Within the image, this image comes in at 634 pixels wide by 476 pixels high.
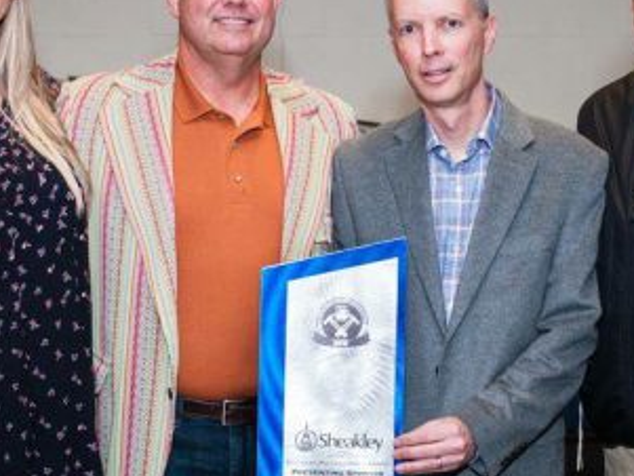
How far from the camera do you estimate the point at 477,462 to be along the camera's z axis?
182cm

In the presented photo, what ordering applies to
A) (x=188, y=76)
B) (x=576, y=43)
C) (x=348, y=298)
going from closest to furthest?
1. (x=348, y=298)
2. (x=188, y=76)
3. (x=576, y=43)

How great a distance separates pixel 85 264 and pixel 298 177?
412mm

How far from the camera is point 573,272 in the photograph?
1.87 meters

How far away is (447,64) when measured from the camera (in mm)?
1889

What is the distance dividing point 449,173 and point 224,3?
484 mm

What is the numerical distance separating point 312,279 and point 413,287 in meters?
0.18

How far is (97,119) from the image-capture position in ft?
6.66

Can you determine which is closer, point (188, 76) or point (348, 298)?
point (348, 298)

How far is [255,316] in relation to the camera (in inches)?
80.5

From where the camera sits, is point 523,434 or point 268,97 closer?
point 523,434

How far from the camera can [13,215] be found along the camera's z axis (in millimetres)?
1802

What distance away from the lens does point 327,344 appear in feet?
5.92

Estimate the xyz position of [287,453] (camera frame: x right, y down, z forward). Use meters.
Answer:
(-0.04, 0.33, 1.82)

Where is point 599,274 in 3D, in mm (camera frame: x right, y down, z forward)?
(484, 63, 2028)

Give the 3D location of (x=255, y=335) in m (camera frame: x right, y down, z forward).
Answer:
(-0.10, 0.17, 2.04)

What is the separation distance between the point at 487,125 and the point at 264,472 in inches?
26.1

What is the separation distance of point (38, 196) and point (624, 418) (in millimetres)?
1028

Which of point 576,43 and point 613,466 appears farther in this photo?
point 576,43

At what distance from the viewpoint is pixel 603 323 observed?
2017mm

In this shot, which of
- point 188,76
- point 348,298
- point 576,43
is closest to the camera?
point 348,298

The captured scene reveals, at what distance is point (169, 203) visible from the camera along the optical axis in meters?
2.00

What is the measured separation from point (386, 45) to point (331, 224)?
3738 mm
